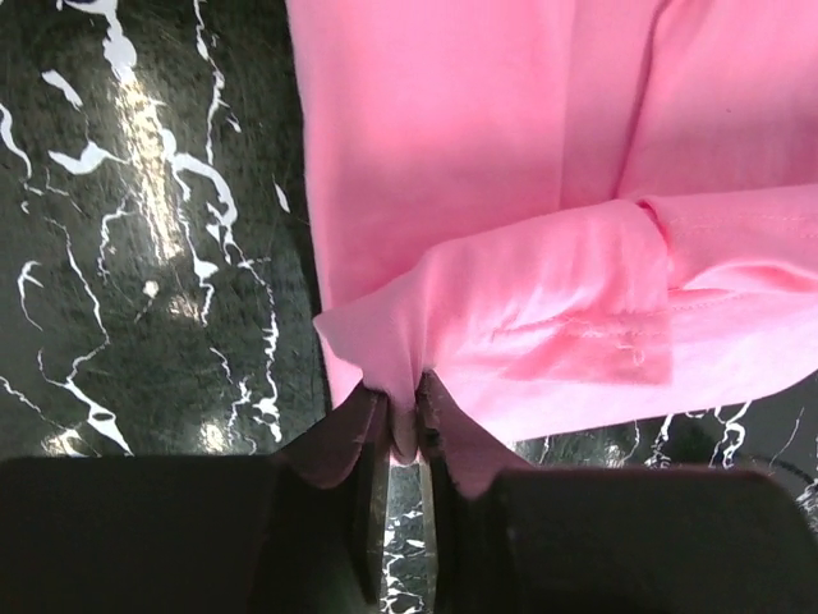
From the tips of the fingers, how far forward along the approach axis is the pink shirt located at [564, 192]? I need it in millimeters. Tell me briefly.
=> 75 mm along the approach axis.
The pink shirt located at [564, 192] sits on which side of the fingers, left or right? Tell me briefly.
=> From what I can see, right.
